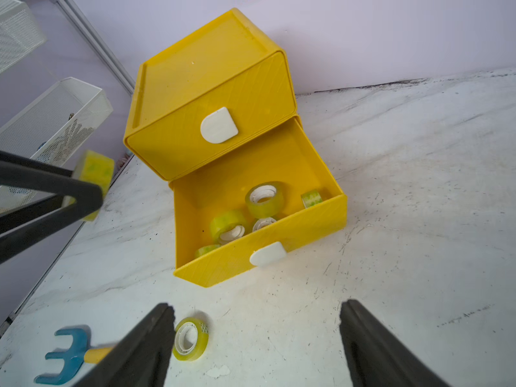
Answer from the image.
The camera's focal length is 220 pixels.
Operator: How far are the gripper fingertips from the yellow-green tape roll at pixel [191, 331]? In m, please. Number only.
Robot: 0.283
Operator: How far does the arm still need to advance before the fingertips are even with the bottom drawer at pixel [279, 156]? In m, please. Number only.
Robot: 0.251
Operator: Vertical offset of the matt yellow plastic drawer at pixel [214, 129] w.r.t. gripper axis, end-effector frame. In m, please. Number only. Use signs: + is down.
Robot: -0.035
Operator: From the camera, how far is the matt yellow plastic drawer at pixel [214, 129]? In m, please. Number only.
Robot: 0.240
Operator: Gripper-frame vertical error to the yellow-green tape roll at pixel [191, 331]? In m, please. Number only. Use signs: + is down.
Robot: 0.229
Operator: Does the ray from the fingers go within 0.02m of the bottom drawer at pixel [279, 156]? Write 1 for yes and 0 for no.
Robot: 0
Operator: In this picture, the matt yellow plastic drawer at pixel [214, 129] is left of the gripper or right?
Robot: left
